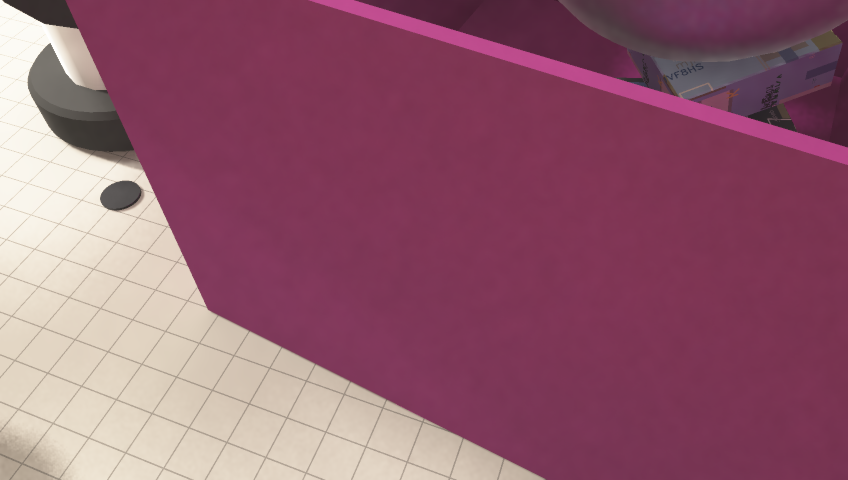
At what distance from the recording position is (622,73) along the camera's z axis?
50.5cm

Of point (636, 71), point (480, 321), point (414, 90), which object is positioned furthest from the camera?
point (636, 71)

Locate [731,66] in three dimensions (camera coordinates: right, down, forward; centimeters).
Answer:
(15.7, -8.8, 33.1)

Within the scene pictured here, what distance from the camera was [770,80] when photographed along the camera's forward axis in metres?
0.331

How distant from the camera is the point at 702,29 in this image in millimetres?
258

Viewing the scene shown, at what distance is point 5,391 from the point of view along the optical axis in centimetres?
33.8

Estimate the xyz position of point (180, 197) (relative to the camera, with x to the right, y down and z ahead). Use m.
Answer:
(-0.107, -0.019, 0.285)

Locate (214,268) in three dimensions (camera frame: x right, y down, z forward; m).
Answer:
(-0.104, 0.014, 0.322)

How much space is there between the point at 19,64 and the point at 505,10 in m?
0.398

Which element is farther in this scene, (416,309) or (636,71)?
(636,71)

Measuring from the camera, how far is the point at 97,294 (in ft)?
1.237

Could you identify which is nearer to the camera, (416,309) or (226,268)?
(416,309)

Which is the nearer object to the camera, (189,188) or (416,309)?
(416,309)

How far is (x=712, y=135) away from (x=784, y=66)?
22.8 cm

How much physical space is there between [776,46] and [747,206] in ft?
0.534

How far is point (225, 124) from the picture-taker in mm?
228

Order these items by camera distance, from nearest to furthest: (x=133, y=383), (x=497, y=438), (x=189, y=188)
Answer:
(x=189, y=188) → (x=497, y=438) → (x=133, y=383)

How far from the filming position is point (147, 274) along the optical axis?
0.386 metres

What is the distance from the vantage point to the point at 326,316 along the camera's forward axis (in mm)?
299

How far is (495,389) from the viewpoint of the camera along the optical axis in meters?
0.270

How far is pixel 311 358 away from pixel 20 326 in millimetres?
167

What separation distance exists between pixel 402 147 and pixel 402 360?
5.14 inches

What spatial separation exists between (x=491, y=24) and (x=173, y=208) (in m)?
0.346
